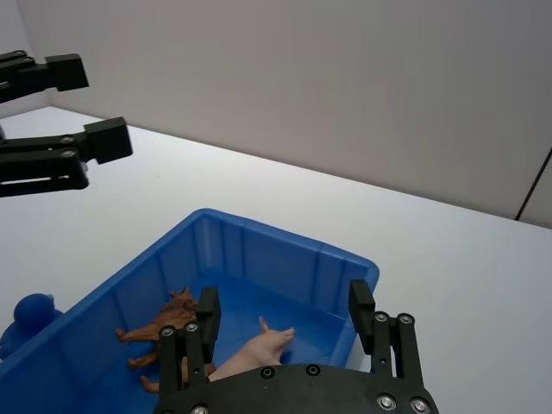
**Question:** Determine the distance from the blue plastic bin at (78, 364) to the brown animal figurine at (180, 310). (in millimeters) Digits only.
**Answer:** 78

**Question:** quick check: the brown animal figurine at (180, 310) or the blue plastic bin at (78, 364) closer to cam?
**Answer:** blue plastic bin

